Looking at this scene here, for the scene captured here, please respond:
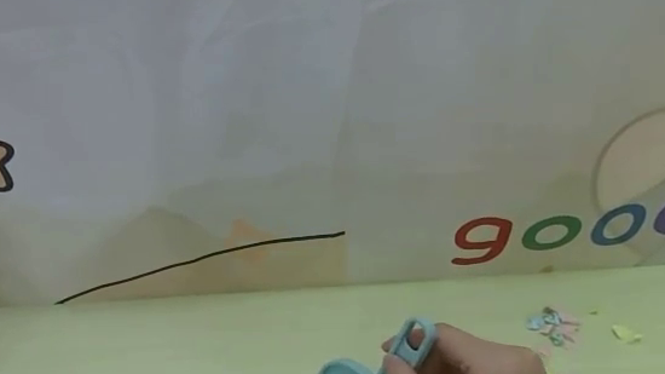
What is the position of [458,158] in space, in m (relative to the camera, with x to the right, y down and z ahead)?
(0.113, -0.026, 0.599)

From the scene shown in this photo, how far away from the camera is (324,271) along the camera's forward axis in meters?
0.68

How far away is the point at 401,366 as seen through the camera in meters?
0.40

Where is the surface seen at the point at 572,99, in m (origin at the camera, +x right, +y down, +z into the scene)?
(0.199, -0.079, 0.577)

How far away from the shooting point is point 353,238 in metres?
0.65

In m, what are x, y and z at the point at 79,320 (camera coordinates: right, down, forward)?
(-0.280, 0.163, 0.643)

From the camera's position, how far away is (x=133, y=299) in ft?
2.19

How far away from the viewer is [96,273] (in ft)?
2.06

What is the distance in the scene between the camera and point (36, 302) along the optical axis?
0.66m

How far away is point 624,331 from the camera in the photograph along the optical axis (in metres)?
0.64

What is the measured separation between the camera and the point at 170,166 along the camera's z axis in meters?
0.55

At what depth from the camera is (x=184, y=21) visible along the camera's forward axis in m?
0.48
